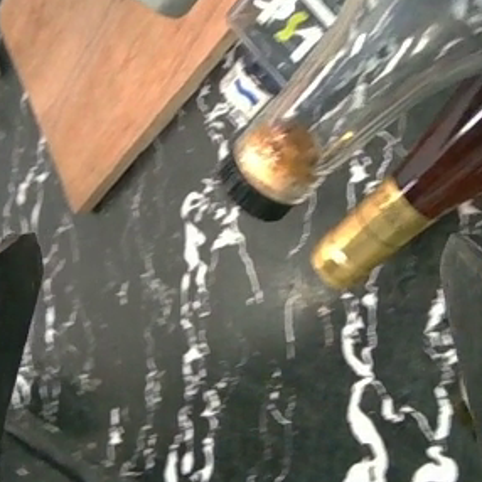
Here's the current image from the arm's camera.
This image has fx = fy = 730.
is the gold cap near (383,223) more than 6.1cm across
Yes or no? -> No
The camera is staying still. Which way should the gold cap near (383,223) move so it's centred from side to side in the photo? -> Left
